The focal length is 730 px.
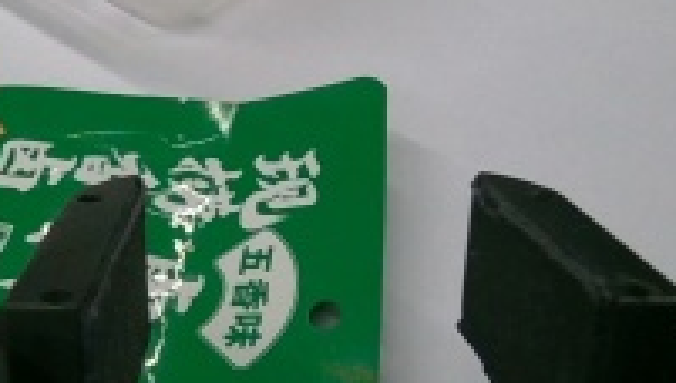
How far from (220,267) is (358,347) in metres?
0.043

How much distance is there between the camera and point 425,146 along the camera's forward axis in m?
0.246

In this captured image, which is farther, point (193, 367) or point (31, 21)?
point (31, 21)

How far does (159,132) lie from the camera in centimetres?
22.4

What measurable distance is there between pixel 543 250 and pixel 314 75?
19.3cm

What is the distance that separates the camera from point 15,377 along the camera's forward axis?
0.069 meters

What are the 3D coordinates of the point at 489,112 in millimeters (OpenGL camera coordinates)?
(51, 27, -259)

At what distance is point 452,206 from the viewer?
229mm

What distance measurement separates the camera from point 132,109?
0.230m

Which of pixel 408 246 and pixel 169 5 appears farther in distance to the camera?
pixel 169 5

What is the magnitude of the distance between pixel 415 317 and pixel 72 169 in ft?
0.352

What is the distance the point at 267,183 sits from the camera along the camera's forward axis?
0.210 m

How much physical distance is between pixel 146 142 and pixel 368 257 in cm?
7.9

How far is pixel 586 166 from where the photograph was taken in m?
0.244

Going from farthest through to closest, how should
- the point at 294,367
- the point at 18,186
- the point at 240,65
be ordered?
the point at 240,65
the point at 18,186
the point at 294,367

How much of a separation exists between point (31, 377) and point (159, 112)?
0.556ft

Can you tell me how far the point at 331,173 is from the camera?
21.0cm

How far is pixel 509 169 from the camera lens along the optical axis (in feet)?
0.792

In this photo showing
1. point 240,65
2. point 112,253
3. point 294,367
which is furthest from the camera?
point 240,65

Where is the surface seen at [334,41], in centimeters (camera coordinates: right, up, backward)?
(-0.2, 5.8, -28.2)

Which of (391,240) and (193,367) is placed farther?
(391,240)

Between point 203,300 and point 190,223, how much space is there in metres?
0.027

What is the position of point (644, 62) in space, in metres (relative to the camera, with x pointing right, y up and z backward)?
(0.111, 0.048, -0.283)
